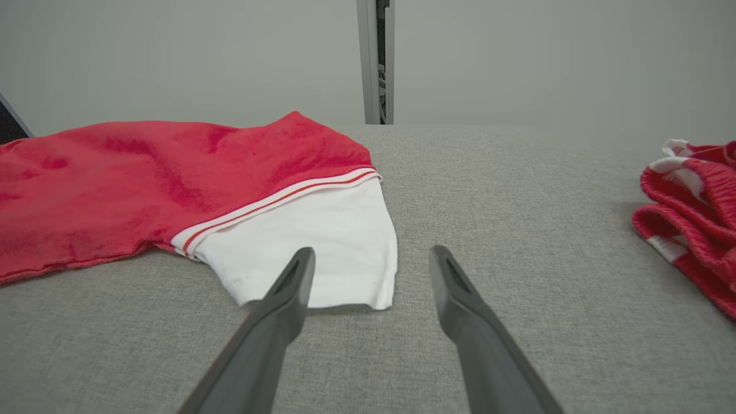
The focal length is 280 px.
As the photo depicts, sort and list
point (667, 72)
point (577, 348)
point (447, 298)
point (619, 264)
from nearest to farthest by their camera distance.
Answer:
1. point (447, 298)
2. point (577, 348)
3. point (619, 264)
4. point (667, 72)

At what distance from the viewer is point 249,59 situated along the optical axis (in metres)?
0.593

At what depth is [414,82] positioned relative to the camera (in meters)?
0.594

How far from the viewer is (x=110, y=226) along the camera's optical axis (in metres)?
0.187

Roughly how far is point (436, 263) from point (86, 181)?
0.273 m

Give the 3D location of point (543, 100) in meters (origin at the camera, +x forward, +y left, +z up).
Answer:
(0.575, -0.364, 0.263)

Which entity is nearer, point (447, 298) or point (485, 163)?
point (447, 298)

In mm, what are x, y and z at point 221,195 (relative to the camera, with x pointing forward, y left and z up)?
(205, 105, 23)

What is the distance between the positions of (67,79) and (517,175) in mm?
1005

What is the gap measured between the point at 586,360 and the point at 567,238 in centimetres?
8.5

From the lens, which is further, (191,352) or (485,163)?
(485,163)

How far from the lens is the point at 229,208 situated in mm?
199

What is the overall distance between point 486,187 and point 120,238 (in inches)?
10.65

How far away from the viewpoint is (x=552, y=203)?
0.709ft

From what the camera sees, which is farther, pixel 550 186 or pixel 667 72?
pixel 667 72

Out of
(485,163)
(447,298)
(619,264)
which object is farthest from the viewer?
(485,163)

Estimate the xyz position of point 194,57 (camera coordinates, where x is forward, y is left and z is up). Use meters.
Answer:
(0.600, 0.370, 0.366)

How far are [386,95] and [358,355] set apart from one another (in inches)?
23.61

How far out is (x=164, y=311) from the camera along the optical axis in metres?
0.158

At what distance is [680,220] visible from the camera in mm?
159

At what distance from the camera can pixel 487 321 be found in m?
0.073

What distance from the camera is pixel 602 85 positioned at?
0.541 metres

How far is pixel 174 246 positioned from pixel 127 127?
16.2 centimetres
